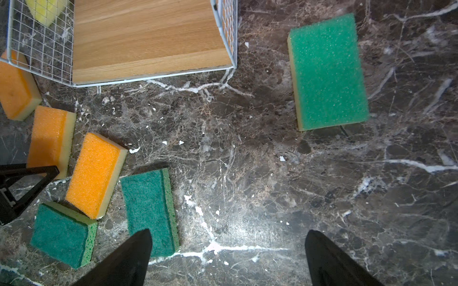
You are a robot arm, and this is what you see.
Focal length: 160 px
The side-to-side move that centers the gripper on the overhanging green sponge located at x=147, y=190 is 12.0 centimetres to the left.
From the end effector fingertips to the yellow sponge located at x=102, y=155 it is 26.2 centimetres.
Along the tool axis, the overhanging green sponge located at x=147, y=190 sits beyond the tool tip by 12.3 centimetres.
